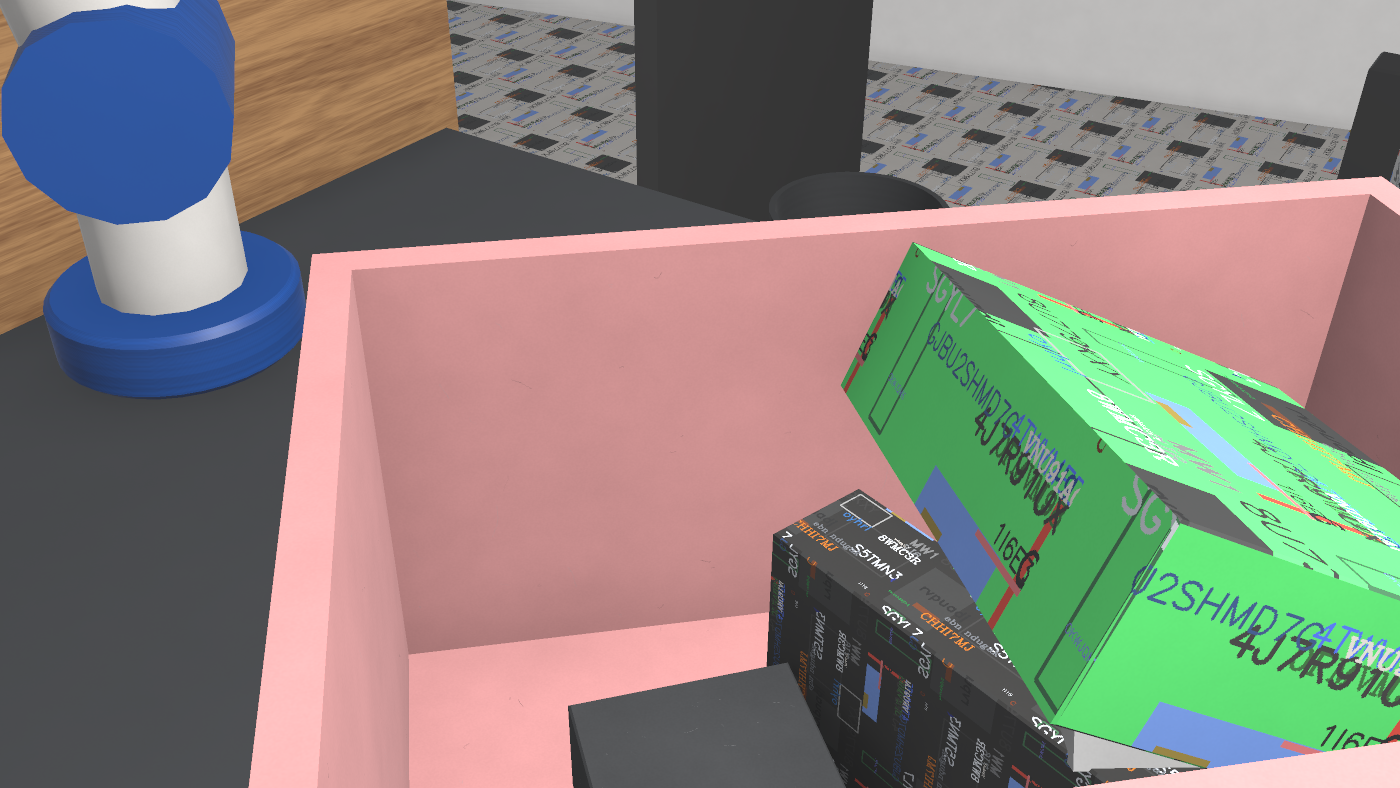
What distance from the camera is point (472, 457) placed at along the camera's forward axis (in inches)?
18.92

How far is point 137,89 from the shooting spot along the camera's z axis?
1.965 ft

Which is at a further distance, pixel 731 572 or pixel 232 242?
pixel 232 242

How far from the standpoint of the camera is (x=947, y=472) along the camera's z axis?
39.0 cm

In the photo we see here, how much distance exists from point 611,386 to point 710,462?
0.051m

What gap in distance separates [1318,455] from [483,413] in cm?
27.0

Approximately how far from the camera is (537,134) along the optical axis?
3.248 m

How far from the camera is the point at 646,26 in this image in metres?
2.198

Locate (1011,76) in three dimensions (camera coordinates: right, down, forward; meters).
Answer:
(0.811, -0.827, 3.566)

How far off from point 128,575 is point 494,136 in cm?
276.7

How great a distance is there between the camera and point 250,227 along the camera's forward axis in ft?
2.728

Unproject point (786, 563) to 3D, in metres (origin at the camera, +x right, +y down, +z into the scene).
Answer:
(0.028, 0.056, 0.449)

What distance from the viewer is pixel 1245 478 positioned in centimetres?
35.2

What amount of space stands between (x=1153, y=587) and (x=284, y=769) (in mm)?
184

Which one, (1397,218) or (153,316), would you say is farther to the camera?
(153,316)

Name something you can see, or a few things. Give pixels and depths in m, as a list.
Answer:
- box [1139,522]: 0.303 m

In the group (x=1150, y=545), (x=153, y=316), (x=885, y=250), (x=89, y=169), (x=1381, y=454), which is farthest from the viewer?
(x=153, y=316)

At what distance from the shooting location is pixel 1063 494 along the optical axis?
333mm
